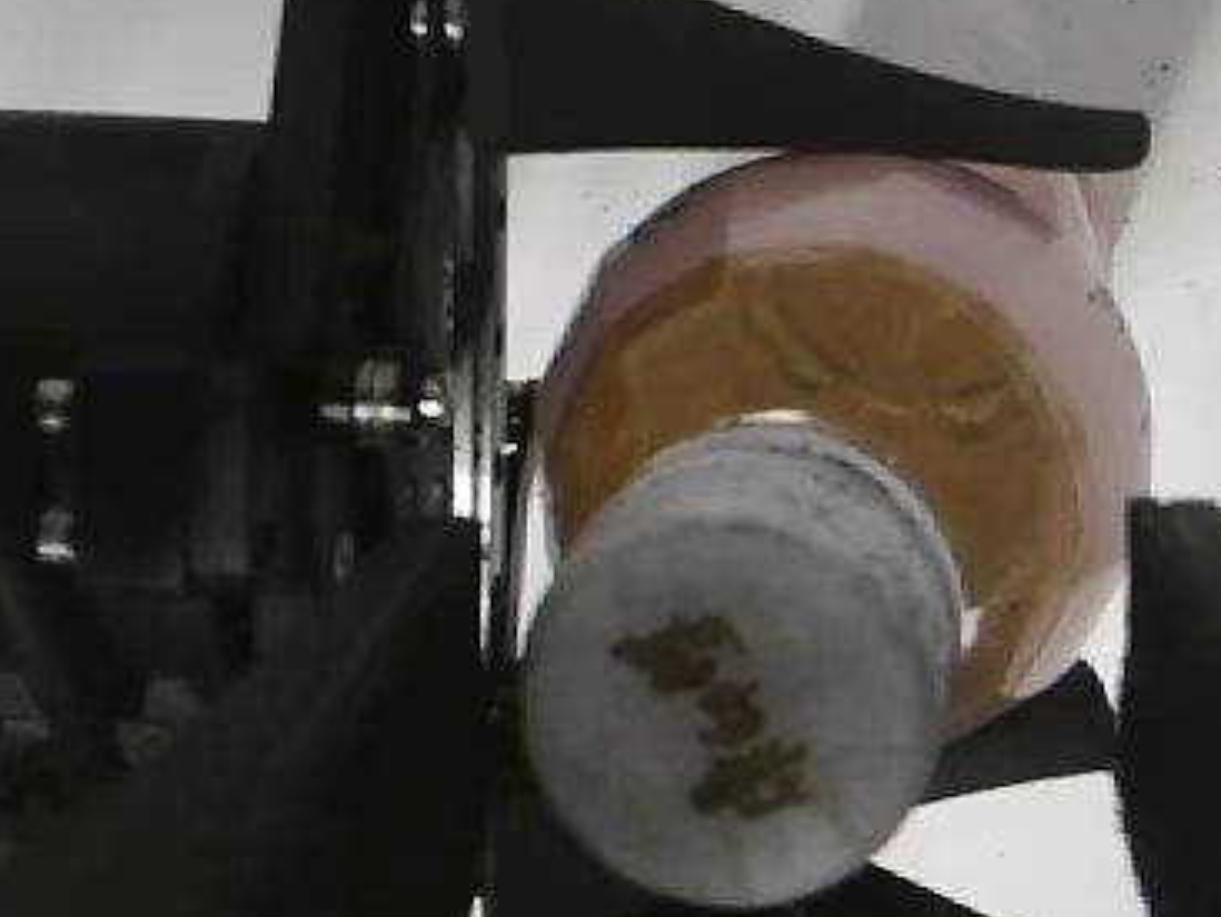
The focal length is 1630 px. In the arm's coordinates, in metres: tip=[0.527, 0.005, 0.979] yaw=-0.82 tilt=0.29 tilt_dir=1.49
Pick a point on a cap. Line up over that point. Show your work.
Cap: pixel (742, 701)
Spot straight below the gripper: (810, 631)
Gap right in the picture ≈ -0.002 m
Gap up in the picture ≈ 0.001 m
Picture right, in the arm's axes = (cos(yaw), sin(yaw)) = (cos(-0.82), sin(-0.82)) = (0.682, -0.731)
Picture up, in the arm's axes = (-sin(yaw), cos(yaw)) = (0.731, 0.682)
Move = gap right × picture right + gap up × picture up = -0.002 × (0.682, -0.731) + 0.001 × (0.731, 0.682) = (-0.001, 0.002) m
Goal = tip + move = (0.527, 0.005) + (-0.001, 0.002) = (0.526, 0.007) m
Distance to move = √((-0.001)² + 0.002²) = 0.002 m
Lined up already (within 0.02 m)? 0.002 < 0.02, so yes
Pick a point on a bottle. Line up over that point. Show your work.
Bottle: pixel (852, 368)
Spot straight below the gripper: (810, 631)
Gap right in the picture ≈ -0.001 m
Gap up in the picture ≈ 0.013 m
Picture right, in the arm's axes = (cos(yaw), sin(yaw)) = (cos(-0.82), sin(-0.82)) = (0.682, -0.731)
Picture up, in the arm's axes = (-sin(yaw), cos(yaw)) = (0.731, 0.682)
Move = gap right × picture right + gap up × picture up = -0.001 × (0.682, -0.731) + 0.013 × (0.731, 0.682) = (0.009, 0.010) m
Goal = tip + move = (0.527, 0.005) + (0.009, 0.010) = (0.536, 0.015) m
Distance to move = √(0.009² + 0.010²) = 0.013 m
Lined up already (within 0.02 m)? 0.013 < 0.02, so yes
